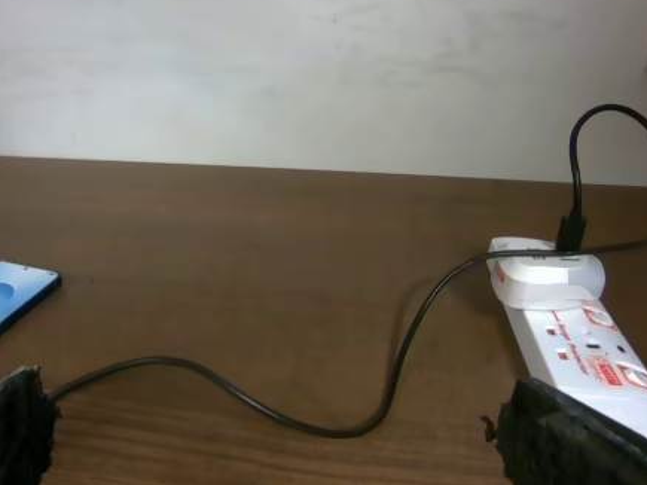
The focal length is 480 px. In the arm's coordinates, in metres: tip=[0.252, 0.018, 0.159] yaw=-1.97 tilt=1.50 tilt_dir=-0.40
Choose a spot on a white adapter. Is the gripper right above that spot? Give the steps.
White adapter: at (545, 270)
Going straight down, the gripper lands: below the image
Offset right in the image ≈ 0.183 m
Offset up in the image ≈ 0.212 m
Image right, in the arm's axes = (cos(yaw), sin(yaw)) = (cos(-1.97), sin(-1.97)) = (-0.389, -0.921)
Image up, in the arm's axes = (-sin(yaw), cos(yaw)) = (0.921, -0.389)
Move = offset right * image right + offset up * image up = 0.183 * (-0.389, -0.921) + 0.212 * (0.921, -0.389) = (0.124, -0.251) m
Goal = tip + move = (0.252, 0.018) + (0.124, -0.251) = (0.376, -0.233) m
Length of the move = sqrt(0.124^2 + (-0.251)^2) = 0.280 m
Lined up (within 0.02 m)? 0.280 >= 0.02, so no
